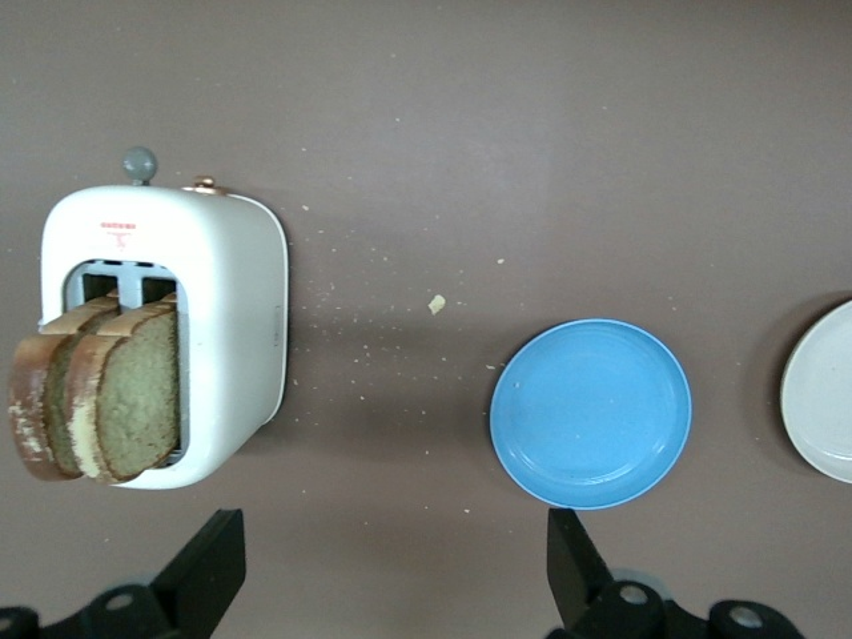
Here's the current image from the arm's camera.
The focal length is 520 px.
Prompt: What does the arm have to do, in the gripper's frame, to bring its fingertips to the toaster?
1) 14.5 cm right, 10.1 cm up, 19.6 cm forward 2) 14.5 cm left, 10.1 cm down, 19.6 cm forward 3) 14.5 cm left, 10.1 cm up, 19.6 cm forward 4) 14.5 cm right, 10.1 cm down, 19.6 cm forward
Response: 3

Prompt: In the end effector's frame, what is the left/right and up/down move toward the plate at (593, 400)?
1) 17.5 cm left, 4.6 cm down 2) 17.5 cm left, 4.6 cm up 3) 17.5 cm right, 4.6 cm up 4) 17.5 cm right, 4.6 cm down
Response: 4

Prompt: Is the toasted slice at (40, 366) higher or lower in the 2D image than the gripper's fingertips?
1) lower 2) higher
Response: 2

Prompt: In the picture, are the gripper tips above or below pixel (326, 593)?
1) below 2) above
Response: 2

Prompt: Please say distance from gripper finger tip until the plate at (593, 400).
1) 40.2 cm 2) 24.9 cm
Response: 1

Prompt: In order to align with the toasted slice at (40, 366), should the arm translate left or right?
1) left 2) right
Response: 1

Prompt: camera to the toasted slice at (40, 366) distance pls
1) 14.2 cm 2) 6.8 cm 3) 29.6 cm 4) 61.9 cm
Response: 3

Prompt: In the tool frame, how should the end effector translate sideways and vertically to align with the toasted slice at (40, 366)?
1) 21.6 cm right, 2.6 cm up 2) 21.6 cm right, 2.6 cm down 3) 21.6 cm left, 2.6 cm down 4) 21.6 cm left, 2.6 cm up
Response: 4

